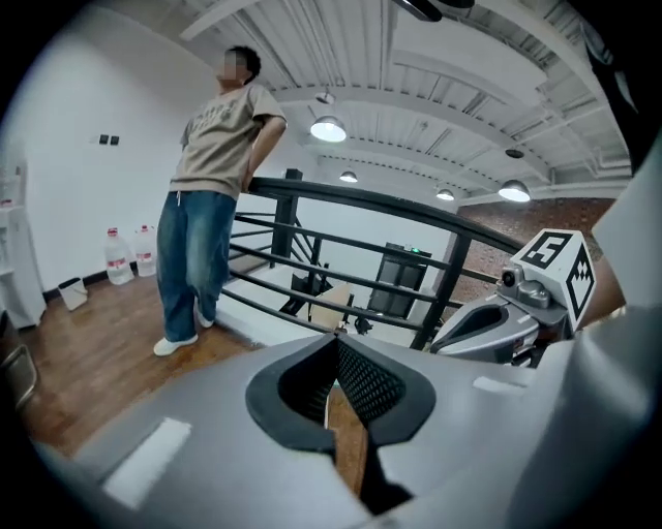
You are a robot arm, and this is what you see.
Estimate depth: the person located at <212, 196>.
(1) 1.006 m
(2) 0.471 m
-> 2
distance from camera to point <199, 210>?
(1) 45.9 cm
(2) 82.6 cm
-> 1
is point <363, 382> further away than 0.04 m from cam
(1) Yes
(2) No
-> 1
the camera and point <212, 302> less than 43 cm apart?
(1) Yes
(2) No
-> 2
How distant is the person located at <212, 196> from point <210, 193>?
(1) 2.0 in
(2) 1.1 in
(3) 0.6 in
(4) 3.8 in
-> 3
